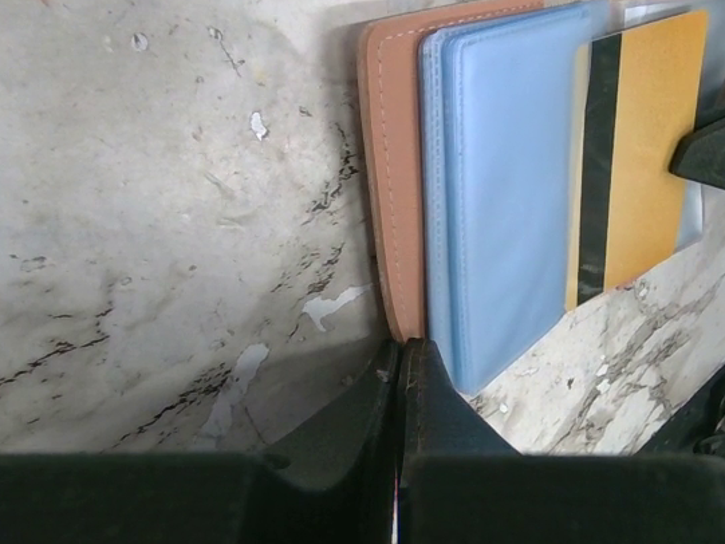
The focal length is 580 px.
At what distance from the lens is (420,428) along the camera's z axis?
0.285 feet

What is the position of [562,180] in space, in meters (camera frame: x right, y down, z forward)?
(0.055, -0.025, 0.156)

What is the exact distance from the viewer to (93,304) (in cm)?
10.5

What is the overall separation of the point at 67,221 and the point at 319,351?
6.1 cm

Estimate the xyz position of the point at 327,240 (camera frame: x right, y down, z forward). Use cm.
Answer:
(-0.7, -0.7, 13.0)

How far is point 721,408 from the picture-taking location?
35.5cm

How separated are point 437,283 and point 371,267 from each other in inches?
0.65

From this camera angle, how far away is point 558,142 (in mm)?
148

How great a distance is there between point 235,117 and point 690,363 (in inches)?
11.83

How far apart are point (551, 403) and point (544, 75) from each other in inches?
5.30

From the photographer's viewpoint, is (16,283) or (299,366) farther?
(299,366)

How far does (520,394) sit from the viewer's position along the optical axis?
0.668 feet

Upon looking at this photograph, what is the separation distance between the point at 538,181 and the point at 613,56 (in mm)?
41

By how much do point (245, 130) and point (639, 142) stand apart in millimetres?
122

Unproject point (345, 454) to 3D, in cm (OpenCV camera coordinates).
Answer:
(-0.2, 2.4, 7.7)

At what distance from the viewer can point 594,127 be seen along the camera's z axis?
0.16 m

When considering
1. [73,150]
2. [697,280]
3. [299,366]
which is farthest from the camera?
[697,280]

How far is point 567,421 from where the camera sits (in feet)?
0.77

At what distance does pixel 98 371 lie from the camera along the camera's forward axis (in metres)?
0.11

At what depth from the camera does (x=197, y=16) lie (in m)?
0.10

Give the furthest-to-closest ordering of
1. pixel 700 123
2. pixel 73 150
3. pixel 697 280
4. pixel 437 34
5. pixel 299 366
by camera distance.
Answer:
1. pixel 697 280
2. pixel 700 123
3. pixel 299 366
4. pixel 437 34
5. pixel 73 150

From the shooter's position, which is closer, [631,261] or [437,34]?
[437,34]

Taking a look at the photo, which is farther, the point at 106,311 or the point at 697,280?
the point at 697,280
